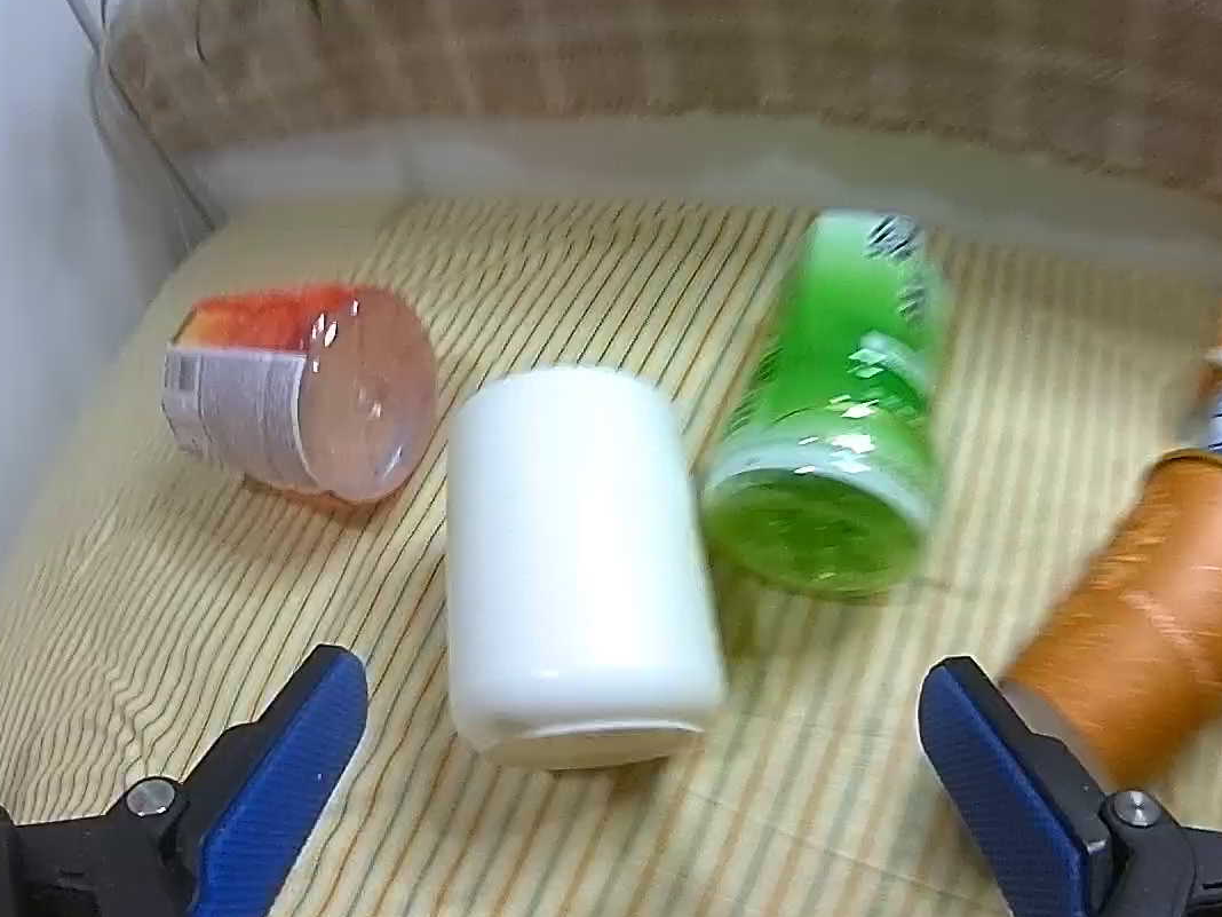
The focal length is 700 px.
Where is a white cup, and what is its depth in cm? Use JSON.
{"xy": [584, 650], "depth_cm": 14.9}
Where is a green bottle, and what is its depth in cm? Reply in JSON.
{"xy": [818, 490], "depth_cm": 17.0}
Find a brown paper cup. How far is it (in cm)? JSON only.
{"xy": [1200, 584], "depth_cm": 12.8}
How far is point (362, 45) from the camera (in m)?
0.296
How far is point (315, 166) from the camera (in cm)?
39.6
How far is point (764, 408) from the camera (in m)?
0.185
